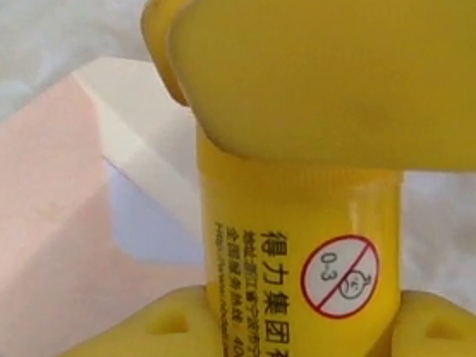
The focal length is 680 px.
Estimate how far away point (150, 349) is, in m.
0.076
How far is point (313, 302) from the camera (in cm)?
7.5
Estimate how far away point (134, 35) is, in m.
0.365
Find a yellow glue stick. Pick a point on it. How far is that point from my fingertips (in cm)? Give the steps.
Where the fingertips would meet: pixel (308, 338), depth ~ 9.4 cm
Yellow glue stick: pixel (296, 277), depth ~ 7.4 cm
Ahead = object depth - fingertip depth = 7.4 - 9.4 = -2.0 cm
Right of the fingertips ~ -0.2 cm
Down from the fingertips ~ -1.4 cm
Total distance = sqrt(ahead**2 + right**2 + down**2) = sqrt((-2.0)**2 + (-0.2)**2 + (-1.4)**2) = 2.4 cm
